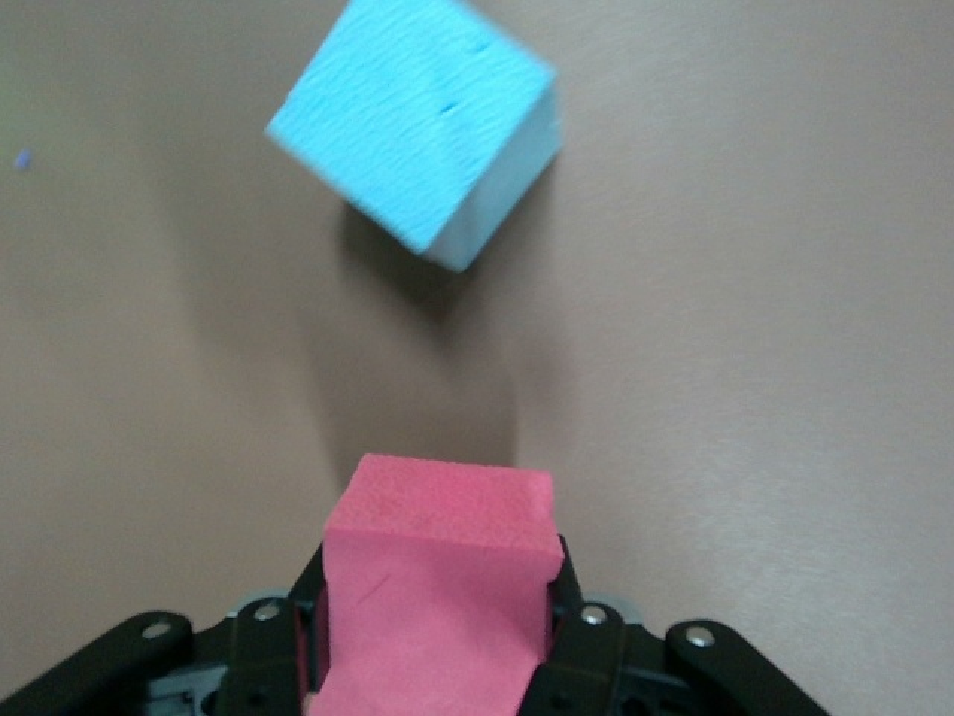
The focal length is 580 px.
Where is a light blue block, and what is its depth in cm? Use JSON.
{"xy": [422, 112], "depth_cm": 15.6}
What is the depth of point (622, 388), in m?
0.215
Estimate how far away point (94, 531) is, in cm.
25.4
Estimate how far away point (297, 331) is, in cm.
23.2
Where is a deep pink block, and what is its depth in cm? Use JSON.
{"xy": [441, 551], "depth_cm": 13.0}
